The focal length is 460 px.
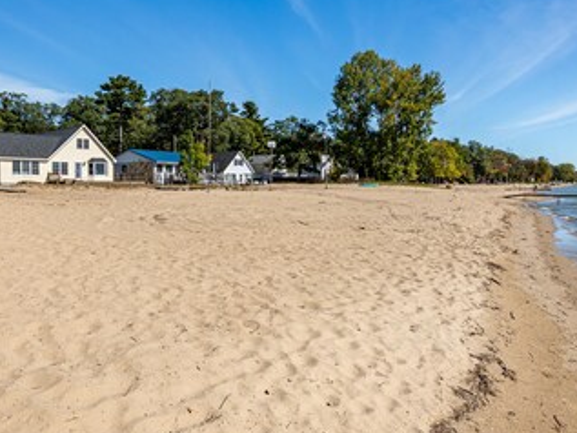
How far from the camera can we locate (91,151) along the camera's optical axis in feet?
154

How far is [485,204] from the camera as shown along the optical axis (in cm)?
4023

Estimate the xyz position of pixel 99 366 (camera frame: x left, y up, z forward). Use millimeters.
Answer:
(1855, -1439, 4397)

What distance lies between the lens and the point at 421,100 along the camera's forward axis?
6615 cm

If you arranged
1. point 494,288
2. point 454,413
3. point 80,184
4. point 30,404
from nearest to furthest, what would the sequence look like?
point 30,404, point 454,413, point 494,288, point 80,184

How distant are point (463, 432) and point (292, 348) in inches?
70.0

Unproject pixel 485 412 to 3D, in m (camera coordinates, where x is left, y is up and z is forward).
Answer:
(-1.87, -1.88, 4.82)

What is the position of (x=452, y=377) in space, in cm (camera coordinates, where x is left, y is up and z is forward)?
(-172, -171, 529)

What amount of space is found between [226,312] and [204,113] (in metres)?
67.6

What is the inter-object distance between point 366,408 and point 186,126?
6958cm

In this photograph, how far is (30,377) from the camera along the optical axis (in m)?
4.08

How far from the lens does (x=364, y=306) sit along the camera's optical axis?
22.9 feet

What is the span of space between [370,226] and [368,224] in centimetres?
52

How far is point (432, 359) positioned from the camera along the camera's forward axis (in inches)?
220

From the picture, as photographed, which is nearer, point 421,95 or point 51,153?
point 51,153

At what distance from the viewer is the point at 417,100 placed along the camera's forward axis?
2602 inches

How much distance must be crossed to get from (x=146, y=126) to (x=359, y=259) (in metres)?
66.9

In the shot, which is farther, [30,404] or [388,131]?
[388,131]

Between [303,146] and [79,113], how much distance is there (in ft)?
121

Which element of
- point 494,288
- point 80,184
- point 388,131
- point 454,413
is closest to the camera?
point 454,413

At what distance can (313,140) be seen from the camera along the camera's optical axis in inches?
2878

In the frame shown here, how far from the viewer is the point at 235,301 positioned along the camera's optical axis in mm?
6751
